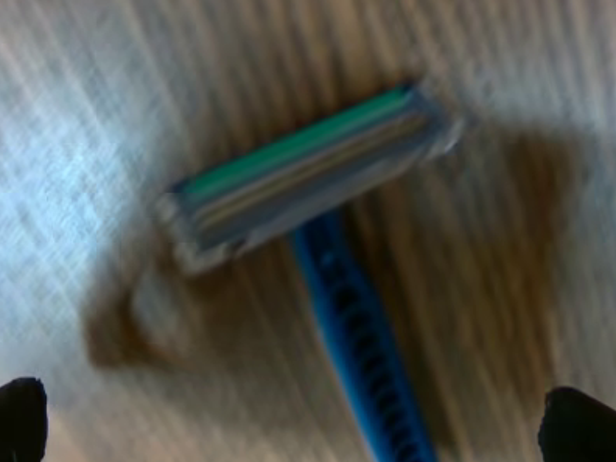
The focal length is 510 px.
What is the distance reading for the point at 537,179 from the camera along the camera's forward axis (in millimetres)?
83

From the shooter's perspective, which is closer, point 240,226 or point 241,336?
point 240,226

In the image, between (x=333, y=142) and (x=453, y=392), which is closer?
(x=333, y=142)

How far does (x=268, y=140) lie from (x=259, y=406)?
2.22 inches

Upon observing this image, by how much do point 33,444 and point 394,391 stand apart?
0.067m

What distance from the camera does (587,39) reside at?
7.4 cm

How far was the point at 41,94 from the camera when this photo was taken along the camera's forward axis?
8.2cm

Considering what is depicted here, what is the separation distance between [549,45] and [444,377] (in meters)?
0.062

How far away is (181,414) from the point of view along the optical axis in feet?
0.355

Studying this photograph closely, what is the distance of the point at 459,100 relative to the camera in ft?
0.258

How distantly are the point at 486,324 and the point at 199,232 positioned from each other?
5.7 cm

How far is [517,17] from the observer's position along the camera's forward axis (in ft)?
0.241

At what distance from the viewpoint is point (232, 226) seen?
6.8 cm

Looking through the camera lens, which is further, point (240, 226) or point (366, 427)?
point (366, 427)

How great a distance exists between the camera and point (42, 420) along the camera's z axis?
94 millimetres

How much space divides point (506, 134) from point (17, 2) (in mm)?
79

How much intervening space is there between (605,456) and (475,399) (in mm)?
27

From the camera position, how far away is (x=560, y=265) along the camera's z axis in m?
0.088

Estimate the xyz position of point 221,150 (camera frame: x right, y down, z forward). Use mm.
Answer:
(-14, -14, 84)

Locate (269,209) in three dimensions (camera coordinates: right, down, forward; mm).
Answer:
(-5, -3, 69)

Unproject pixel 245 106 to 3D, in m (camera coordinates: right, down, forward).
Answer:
(-0.010, -0.020, 0.081)
